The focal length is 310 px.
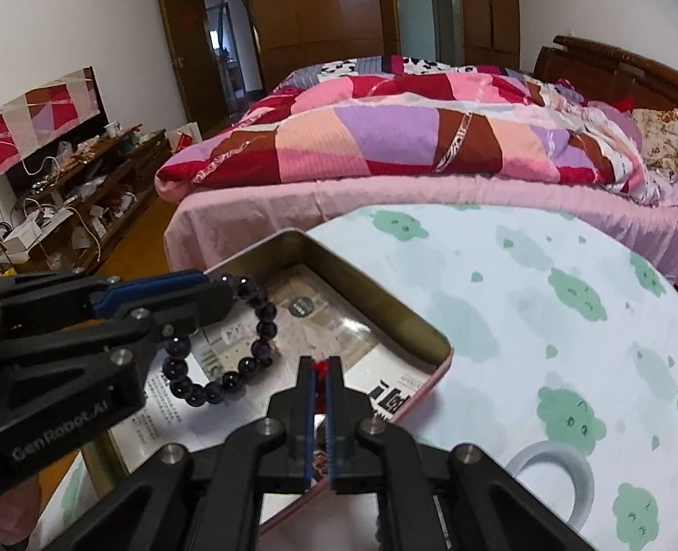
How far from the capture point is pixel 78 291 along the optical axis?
0.103 m

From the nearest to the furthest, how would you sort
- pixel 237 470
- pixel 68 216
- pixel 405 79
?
1. pixel 237 470
2. pixel 405 79
3. pixel 68 216

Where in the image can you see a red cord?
(321, 371)

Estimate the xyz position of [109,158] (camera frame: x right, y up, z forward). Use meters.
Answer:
(-1.421, 0.763, 1.448)

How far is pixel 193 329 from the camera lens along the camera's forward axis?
11.0 cm

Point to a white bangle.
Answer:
(582, 482)

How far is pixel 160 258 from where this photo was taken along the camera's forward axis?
4.343 ft

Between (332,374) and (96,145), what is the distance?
1976mm

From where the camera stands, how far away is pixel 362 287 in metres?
0.201

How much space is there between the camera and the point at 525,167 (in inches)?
26.11

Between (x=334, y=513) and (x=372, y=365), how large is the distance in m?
0.097

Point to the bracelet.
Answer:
(223,388)

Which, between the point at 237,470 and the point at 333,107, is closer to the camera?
the point at 237,470

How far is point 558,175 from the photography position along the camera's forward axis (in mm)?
659

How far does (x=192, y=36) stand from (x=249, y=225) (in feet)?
11.136

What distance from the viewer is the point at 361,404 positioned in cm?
9.2

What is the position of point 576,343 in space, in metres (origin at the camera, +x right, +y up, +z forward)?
(0.189, -0.050, 0.186)

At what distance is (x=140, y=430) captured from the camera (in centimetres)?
14.9

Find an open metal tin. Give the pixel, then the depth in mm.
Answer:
(375,290), 191 mm

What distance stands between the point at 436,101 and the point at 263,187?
0.576m

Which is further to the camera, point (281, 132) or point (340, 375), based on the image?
point (281, 132)
